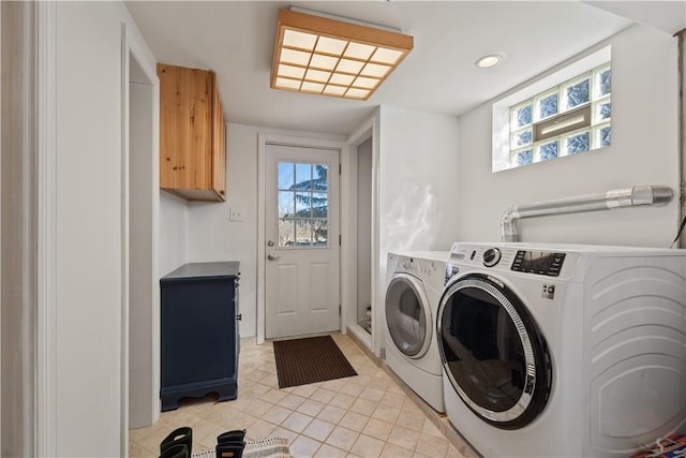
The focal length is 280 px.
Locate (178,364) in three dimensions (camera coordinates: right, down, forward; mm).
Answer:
(-1006, 826, 1741)

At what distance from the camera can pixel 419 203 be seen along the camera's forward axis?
2.42m

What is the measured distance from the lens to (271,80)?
1.76 m

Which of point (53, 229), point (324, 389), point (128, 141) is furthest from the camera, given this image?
point (324, 389)

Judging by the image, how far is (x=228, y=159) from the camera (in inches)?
107

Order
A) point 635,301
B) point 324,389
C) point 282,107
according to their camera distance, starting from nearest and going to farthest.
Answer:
point 635,301, point 324,389, point 282,107

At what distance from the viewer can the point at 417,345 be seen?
1.76 meters

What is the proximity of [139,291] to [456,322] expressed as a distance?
66.1 inches

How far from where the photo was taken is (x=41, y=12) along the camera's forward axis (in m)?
0.71

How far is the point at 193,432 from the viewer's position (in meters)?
1.55

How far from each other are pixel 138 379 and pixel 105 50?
5.30 ft

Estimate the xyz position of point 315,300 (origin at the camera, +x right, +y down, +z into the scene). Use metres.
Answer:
(-0.29, 0.75, 2.99)

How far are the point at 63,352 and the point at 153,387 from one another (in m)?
1.03

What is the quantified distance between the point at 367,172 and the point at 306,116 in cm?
93

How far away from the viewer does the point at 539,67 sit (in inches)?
68.3

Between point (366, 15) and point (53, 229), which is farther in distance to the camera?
point (366, 15)

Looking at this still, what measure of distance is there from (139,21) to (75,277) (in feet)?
4.06

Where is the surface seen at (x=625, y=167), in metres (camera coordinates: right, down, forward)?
(1.43, -0.31, 1.44)

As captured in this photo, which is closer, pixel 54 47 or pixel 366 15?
pixel 54 47

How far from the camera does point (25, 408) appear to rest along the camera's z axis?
2.22 feet

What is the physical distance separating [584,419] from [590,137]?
1528mm

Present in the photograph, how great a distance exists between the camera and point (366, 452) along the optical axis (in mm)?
1419

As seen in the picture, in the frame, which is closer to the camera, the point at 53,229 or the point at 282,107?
the point at 53,229
